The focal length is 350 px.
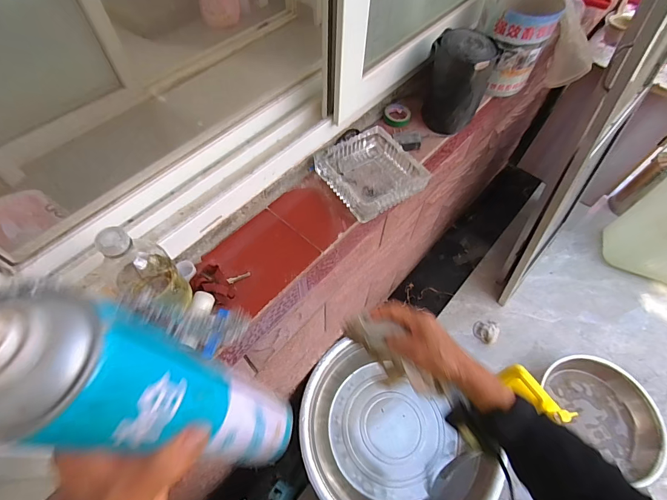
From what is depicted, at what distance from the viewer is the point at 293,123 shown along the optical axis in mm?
602

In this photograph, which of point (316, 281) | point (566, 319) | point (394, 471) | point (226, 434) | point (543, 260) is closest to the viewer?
point (226, 434)

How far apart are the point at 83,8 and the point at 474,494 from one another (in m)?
2.331

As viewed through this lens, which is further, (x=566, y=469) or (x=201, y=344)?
(x=201, y=344)

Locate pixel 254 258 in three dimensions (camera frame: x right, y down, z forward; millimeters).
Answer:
(-121, 13, 544)

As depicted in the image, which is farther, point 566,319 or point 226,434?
point 566,319

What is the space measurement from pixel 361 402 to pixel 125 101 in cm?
179.4

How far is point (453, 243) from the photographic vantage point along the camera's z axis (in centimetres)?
171.6

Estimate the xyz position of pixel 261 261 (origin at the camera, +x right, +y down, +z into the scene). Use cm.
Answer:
(-11.0, 1.7, 54.1)

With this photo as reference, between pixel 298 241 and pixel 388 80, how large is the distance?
34.4 cm

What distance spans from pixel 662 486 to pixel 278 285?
1585mm

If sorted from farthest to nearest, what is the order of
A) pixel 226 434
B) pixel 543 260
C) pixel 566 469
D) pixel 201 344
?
pixel 543 260 > pixel 201 344 > pixel 566 469 > pixel 226 434

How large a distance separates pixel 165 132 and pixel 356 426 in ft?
5.670

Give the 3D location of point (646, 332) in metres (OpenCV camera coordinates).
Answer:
(1.356, 0.356, 1.537)

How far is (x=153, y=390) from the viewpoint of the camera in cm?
17.0

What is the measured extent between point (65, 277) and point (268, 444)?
33.2 cm

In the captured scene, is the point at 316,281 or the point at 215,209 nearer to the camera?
the point at 215,209

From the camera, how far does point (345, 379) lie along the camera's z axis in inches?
51.94

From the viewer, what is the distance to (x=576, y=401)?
1333mm

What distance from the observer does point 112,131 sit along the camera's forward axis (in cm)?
177.6

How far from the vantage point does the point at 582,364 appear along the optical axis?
1.384 m

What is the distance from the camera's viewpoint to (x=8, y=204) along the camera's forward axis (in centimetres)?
65.7

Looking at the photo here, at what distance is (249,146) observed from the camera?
0.568 m
